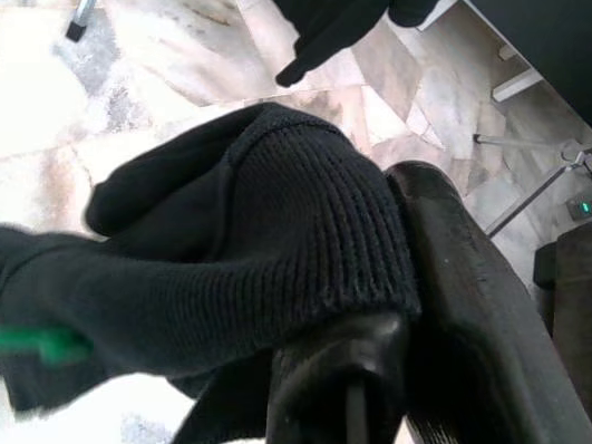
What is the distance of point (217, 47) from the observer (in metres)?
1.01

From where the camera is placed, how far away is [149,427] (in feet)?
2.53

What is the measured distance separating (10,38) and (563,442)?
0.97 metres

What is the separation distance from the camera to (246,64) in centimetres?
103.4

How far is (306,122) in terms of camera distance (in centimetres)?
8.3

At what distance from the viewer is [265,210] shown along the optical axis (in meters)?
0.08

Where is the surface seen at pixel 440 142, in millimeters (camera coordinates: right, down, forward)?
(434, -238, 1332)

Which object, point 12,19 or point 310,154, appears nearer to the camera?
point 310,154

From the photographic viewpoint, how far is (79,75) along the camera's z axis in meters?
0.84

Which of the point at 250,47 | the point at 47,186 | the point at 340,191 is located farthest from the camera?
the point at 250,47

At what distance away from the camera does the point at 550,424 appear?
0.07 metres

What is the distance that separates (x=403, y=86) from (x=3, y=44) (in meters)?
0.98

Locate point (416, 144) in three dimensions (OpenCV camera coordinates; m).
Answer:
(0.343, -0.221, 1.272)

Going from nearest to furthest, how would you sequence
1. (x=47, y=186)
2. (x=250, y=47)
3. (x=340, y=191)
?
(x=340, y=191), (x=47, y=186), (x=250, y=47)

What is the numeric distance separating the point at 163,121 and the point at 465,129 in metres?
0.96

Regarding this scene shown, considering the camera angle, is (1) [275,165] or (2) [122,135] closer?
(1) [275,165]

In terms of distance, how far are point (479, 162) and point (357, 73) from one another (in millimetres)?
503

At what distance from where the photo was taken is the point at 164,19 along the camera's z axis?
3.127ft

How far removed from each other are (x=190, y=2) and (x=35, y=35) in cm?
33.7

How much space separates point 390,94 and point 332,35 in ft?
1.70

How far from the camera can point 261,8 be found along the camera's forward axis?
43.45 inches

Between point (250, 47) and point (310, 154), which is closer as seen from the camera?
point (310, 154)

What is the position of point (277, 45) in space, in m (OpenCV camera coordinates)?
(-0.046, -0.436, 1.098)
